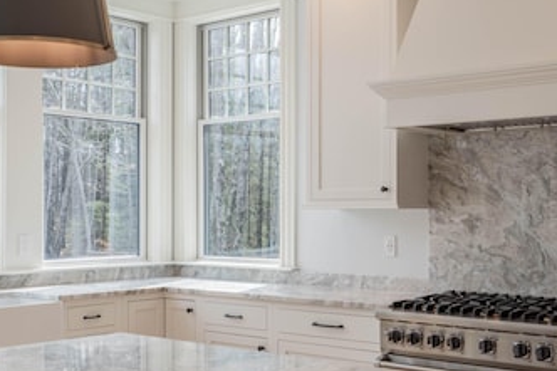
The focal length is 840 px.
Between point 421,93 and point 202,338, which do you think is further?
point 202,338

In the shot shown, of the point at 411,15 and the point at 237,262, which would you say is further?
the point at 237,262

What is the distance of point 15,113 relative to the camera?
15.9 ft

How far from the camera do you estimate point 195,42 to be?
5.66 metres

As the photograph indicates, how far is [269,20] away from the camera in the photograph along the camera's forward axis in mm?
5283

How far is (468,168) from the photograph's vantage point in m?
4.17

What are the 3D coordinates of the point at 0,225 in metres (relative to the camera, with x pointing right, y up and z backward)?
(-1.54, -0.23, -4.78)

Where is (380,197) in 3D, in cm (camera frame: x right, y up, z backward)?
(50, -6, -415)

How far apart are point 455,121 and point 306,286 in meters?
1.53

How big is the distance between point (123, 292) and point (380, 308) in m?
1.58

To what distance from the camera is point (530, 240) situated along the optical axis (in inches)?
155

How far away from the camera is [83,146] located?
533 cm

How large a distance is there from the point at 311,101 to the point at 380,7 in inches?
24.1

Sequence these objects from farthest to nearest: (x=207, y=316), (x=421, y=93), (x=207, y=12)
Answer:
(x=207, y=12) > (x=207, y=316) > (x=421, y=93)

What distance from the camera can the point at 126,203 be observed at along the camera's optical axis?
5580mm

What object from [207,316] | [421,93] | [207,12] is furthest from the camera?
[207,12]

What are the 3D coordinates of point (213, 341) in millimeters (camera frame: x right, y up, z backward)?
(-352, -856, -4615)

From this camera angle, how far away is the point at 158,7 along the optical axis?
5618 mm

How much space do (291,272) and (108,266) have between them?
1.18 m

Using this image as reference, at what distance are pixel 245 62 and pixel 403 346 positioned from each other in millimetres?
2409

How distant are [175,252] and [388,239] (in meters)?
1.75

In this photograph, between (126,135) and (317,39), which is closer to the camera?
(317,39)

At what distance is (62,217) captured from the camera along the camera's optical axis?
5.19 metres
